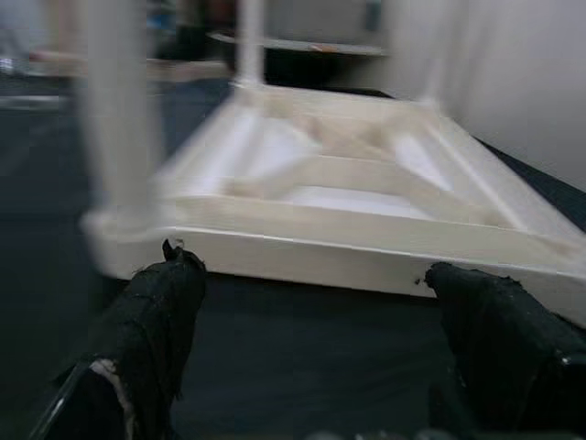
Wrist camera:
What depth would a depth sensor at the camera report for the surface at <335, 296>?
23.5 centimetres
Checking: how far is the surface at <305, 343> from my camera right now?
20.1 centimetres
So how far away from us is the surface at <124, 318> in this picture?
6.8 centimetres
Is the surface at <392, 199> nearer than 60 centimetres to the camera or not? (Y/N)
Y
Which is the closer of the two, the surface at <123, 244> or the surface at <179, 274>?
The surface at <179, 274>
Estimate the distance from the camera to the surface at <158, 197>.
19.6 centimetres
